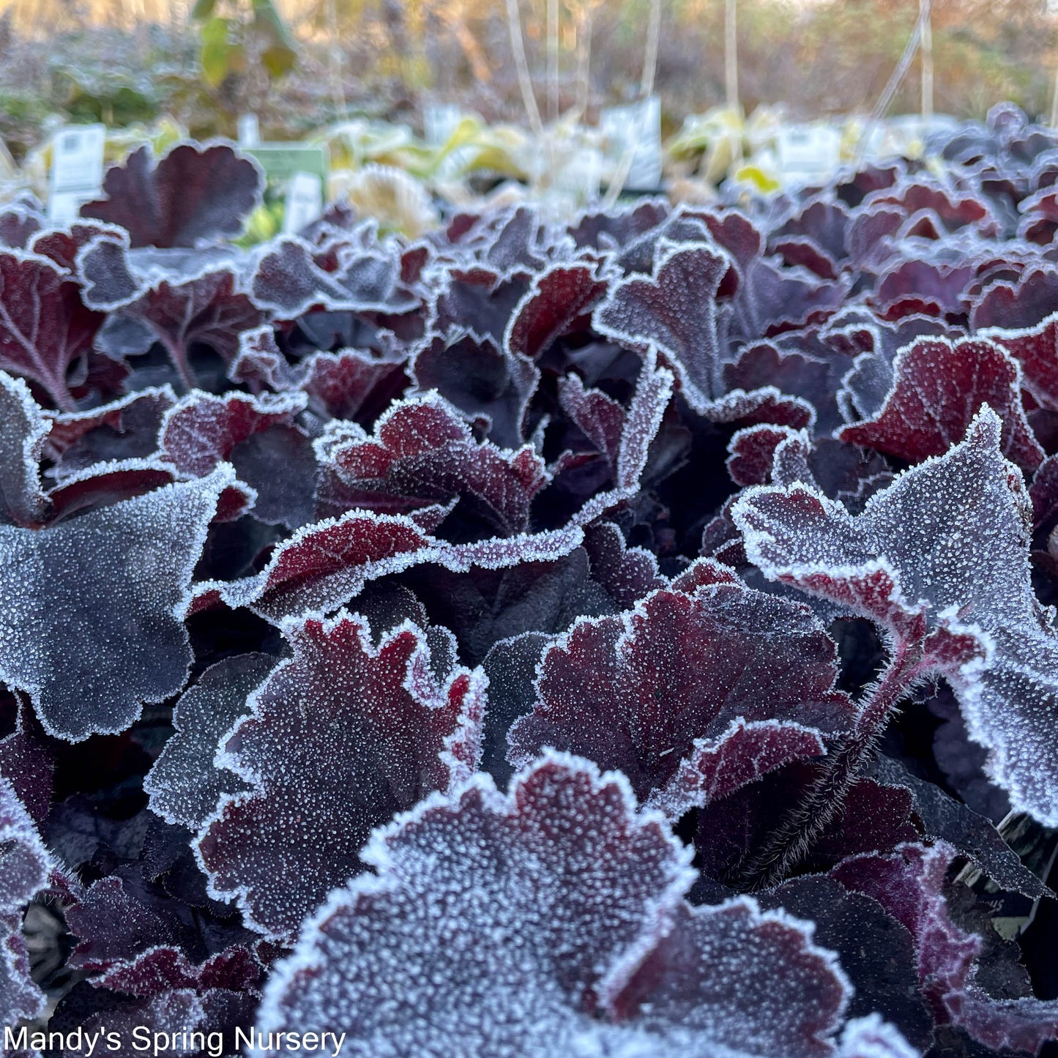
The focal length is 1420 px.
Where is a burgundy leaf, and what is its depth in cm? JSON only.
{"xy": [367, 558], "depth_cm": 29.0}
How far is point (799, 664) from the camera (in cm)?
27.1
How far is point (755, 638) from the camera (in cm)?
27.3
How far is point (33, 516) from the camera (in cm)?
31.5
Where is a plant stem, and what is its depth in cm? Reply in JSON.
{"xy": [832, 780], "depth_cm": 27.6}
